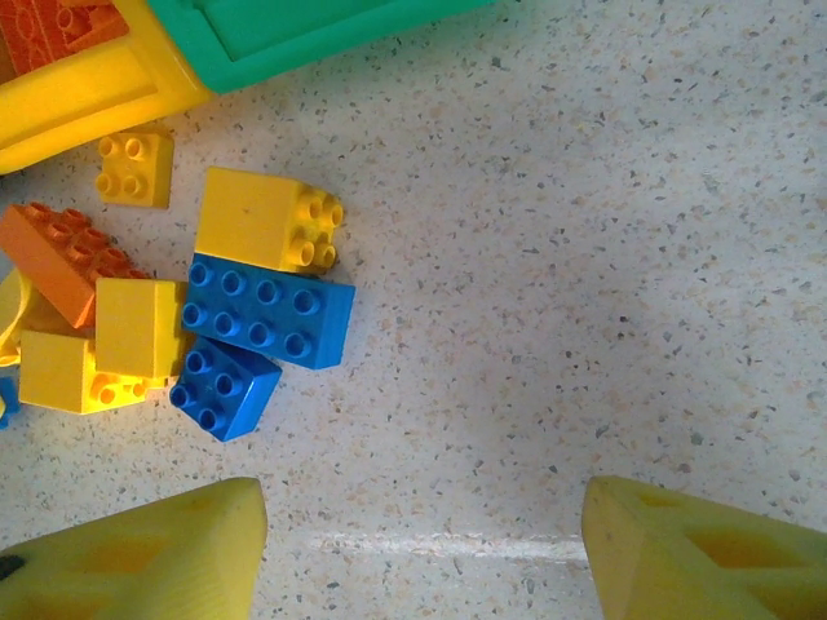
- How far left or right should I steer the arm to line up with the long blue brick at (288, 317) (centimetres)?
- left: 4.8 cm
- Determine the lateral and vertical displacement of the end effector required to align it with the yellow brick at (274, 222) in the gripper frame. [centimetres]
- left: 5.0 cm / up: 2.4 cm
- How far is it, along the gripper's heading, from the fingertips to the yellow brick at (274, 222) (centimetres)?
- 10.1 cm
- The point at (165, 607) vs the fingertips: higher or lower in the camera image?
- lower
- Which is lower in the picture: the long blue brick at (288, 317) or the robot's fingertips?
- the robot's fingertips
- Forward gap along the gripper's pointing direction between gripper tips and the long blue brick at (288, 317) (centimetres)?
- 9.7 cm
